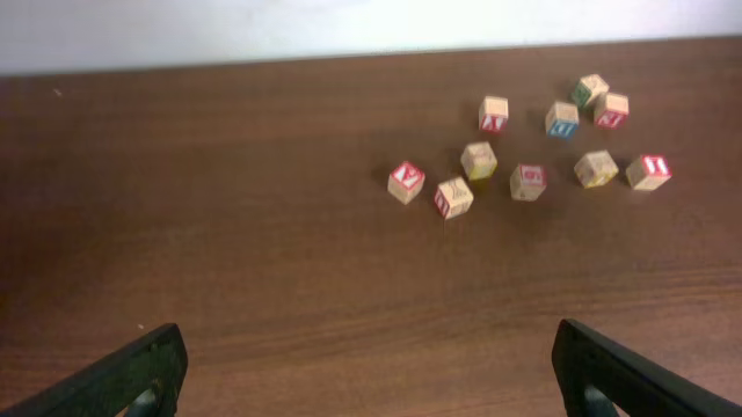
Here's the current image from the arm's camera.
1. Leave the rightmost of the two items and take the other. Which one gets taken, the blue-marked cube near (562,116) or the red-lettered block near (406,177)?
The red-lettered block
2. Which vertical edge of the picture, right or left, is nearest to the blue-marked cube near (562,116)?
Right
